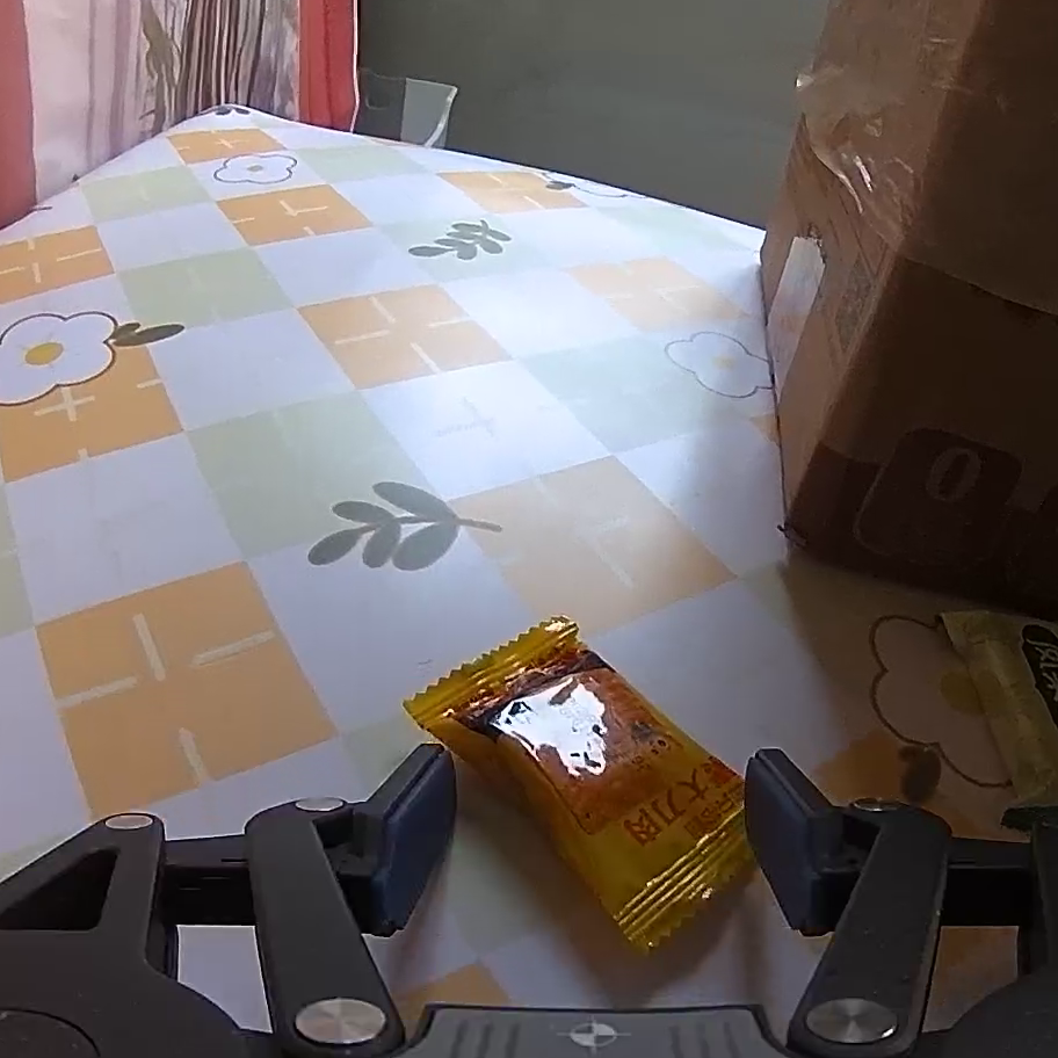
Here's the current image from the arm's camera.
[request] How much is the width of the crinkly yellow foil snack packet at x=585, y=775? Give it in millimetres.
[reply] Just about 30 mm.
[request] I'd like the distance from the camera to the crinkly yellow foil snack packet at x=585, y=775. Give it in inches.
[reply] 5.8 in.
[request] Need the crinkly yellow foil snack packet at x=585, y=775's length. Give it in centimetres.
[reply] 6.3 cm, roughly.
